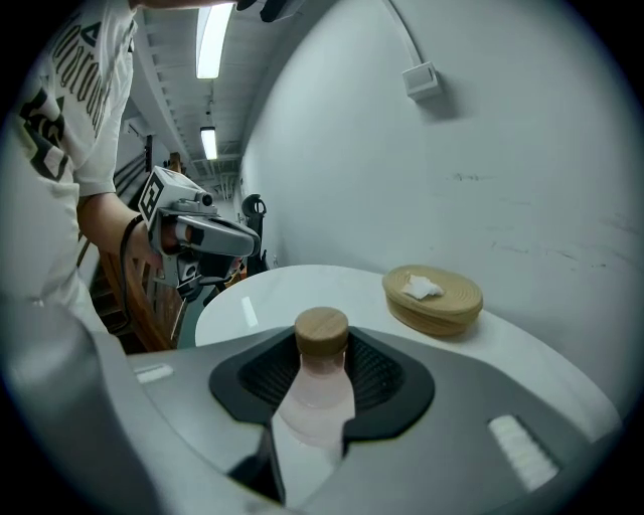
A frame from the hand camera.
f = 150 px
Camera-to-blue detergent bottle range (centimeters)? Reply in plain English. I can't see the blue detergent bottle here.
I need to know which is nearer the camera, the spot at pixel (292, 262) or the spot at pixel (462, 252). Reply in plain English. The spot at pixel (462, 252) is nearer.
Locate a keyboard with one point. I can't answer that: there isn't a keyboard in the photo.
Please report the distance between the lens and the spot at pixel (194, 313). I need it in centimeters. Reply in plain English. Approximately 160.1 cm.
Give a pixel on the small bottle, and its distance along the optical axis in centimeters. (320, 387), 20.0 cm
